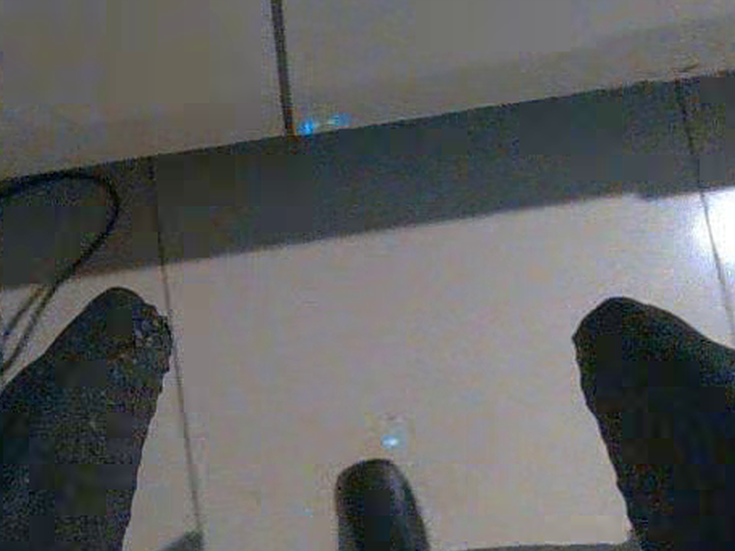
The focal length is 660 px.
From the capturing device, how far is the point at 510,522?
628mm

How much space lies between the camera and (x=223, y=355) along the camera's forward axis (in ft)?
2.099

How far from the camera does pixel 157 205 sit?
647mm

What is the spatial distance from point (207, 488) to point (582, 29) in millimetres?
508

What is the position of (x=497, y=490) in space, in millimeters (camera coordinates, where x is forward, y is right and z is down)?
(633, 123, 207)

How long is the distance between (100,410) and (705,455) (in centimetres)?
6.9

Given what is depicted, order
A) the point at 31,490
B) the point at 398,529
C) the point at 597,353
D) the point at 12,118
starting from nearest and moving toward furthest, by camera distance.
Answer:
the point at 31,490 → the point at 597,353 → the point at 12,118 → the point at 398,529

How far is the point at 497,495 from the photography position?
0.632m

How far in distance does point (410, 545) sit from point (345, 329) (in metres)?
0.208

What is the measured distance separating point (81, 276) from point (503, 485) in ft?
1.527

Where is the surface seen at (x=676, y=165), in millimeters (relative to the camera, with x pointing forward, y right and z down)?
(698, 318, -114)

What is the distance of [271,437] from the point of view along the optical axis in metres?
0.628

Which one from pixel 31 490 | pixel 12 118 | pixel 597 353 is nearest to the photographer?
pixel 31 490

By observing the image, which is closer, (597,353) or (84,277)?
(597,353)

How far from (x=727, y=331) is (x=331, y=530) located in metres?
0.444

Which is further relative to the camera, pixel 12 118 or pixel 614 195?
pixel 614 195

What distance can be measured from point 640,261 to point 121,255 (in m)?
0.528

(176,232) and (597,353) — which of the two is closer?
(597,353)

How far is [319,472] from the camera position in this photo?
0.623 meters

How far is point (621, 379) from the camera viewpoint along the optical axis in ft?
0.302

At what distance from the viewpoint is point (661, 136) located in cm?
70.0

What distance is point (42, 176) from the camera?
63.8 cm

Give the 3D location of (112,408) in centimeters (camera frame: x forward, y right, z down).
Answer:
(7.9, -3.2, 1.7)
